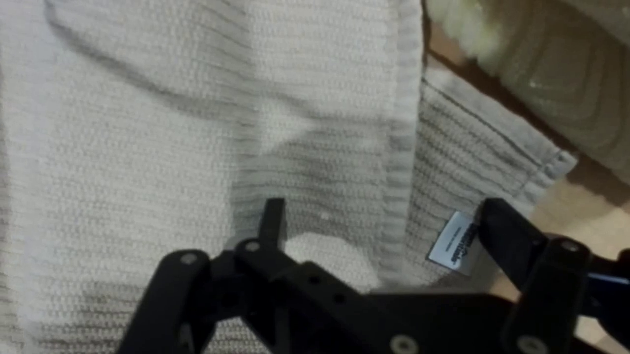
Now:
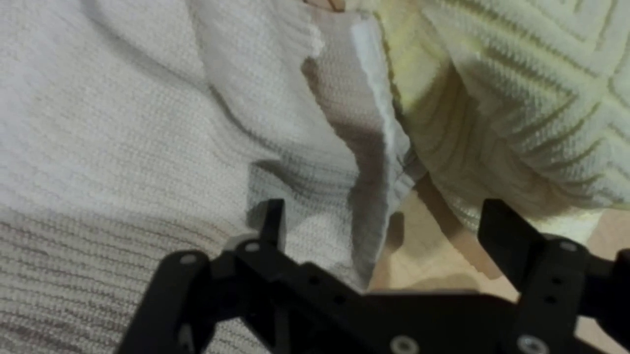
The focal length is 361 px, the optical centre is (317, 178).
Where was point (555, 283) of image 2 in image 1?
on the gripper
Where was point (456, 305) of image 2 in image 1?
on the gripper
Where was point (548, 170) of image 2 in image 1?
out of view
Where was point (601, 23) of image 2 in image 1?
out of view
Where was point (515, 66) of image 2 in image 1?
out of view
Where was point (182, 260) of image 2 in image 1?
on the gripper
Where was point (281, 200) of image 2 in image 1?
on the gripper
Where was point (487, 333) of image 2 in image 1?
on the gripper
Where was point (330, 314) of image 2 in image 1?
on the gripper
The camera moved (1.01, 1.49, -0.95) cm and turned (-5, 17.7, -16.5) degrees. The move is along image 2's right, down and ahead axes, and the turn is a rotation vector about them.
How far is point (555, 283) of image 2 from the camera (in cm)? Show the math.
Same point in image 1: it moves with the camera, so can't triangulate
Depth by eye ≈ 9.1 cm
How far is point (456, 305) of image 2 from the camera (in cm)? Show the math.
Same point in image 1: it moves with the camera, so can't triangulate
Depth by eye ≈ 9.2 cm
